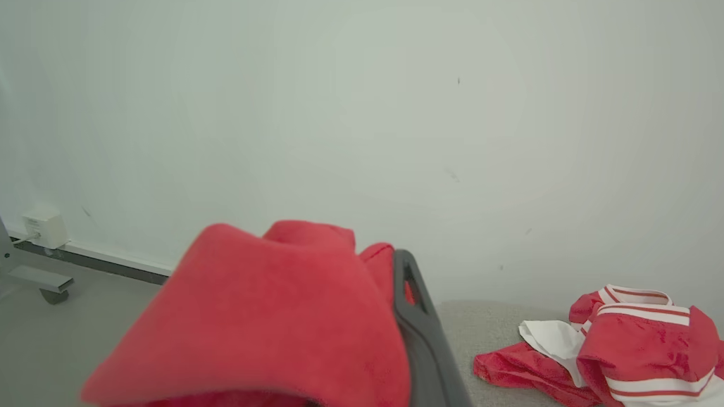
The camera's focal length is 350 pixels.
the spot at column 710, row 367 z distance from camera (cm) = 22
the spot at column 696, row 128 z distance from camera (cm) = 49
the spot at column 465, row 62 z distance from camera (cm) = 56
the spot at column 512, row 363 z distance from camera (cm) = 33
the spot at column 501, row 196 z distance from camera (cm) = 62
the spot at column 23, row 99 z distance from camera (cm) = 86
